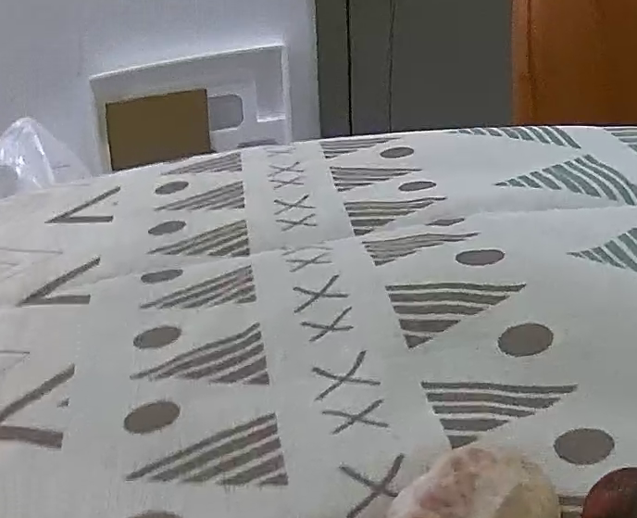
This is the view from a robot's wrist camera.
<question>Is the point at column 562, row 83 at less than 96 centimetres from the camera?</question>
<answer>Yep</answer>
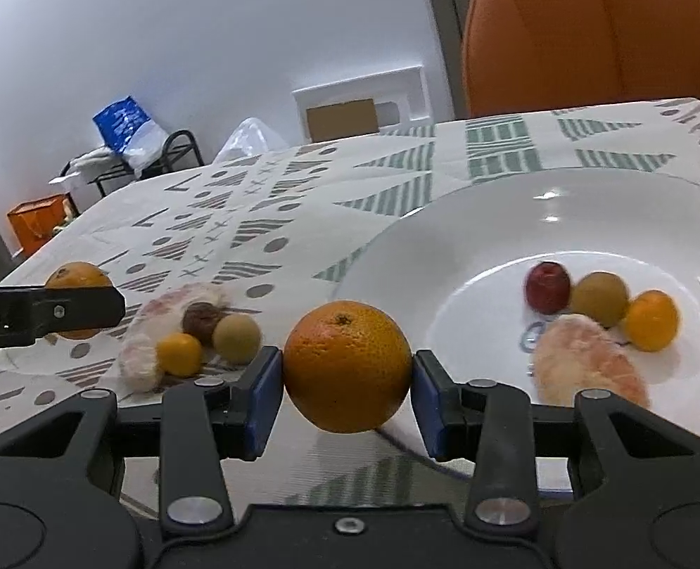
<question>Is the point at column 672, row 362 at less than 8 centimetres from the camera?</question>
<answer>Nope</answer>
